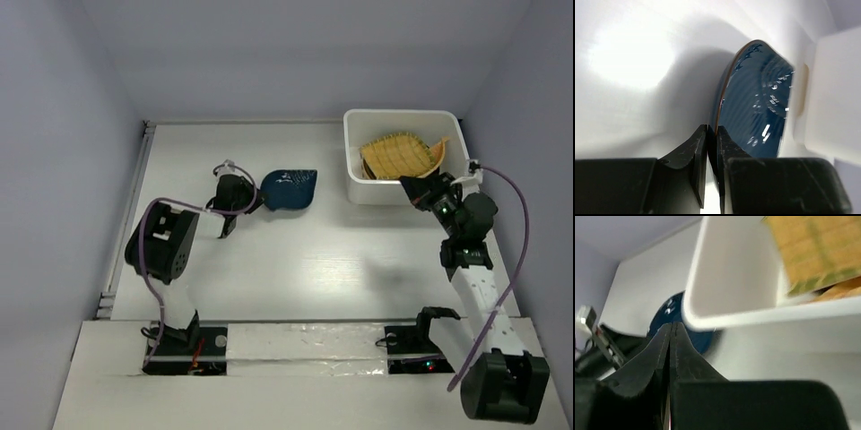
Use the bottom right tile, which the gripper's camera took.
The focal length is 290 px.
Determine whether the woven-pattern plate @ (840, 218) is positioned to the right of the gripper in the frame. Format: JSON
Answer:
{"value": true}
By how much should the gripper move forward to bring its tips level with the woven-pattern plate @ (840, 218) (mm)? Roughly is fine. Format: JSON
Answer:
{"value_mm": 156}
